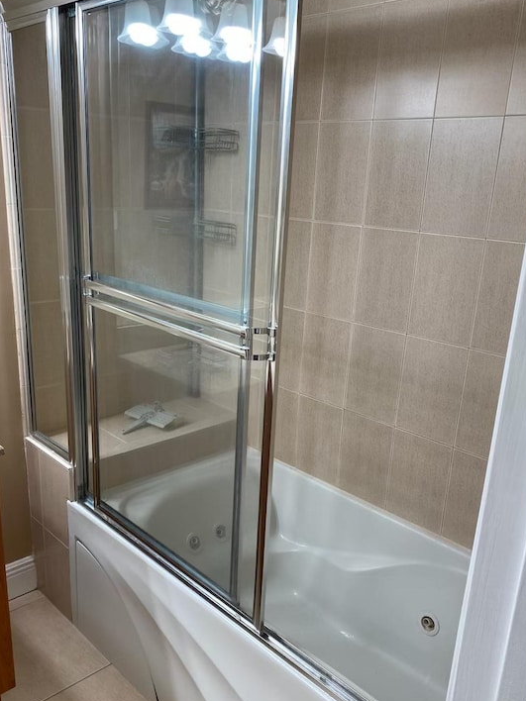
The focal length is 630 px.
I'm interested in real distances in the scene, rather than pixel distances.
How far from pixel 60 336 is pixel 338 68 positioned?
118 cm

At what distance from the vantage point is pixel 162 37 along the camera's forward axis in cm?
152

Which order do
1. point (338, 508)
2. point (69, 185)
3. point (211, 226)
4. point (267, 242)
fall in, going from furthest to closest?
point (338, 508) → point (69, 185) → point (211, 226) → point (267, 242)

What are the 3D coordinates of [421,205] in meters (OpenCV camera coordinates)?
(0.44, -0.40, 1.76)

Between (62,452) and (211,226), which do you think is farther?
(62,452)

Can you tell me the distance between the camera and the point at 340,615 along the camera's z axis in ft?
6.57

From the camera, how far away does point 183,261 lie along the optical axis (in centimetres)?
160

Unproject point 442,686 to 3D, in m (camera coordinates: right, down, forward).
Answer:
(0.50, 0.94, 1.73)

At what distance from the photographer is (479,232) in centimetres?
165

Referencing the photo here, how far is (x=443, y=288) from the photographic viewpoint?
175 cm

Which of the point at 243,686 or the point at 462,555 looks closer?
the point at 243,686

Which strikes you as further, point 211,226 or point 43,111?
point 43,111

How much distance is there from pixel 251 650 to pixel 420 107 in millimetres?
1452

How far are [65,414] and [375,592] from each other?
3.84 feet

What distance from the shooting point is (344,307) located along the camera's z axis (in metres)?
2.00

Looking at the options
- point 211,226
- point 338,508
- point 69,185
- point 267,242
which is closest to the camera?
point 267,242

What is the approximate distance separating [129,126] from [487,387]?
1.18 meters

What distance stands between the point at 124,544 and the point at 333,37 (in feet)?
5.28

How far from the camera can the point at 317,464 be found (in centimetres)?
220

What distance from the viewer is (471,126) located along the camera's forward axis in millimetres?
1633

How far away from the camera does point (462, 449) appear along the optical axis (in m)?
1.78

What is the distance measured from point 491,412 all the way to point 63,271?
1.29m

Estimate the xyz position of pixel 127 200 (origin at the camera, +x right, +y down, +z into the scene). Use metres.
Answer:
(-0.37, -0.41, 1.72)
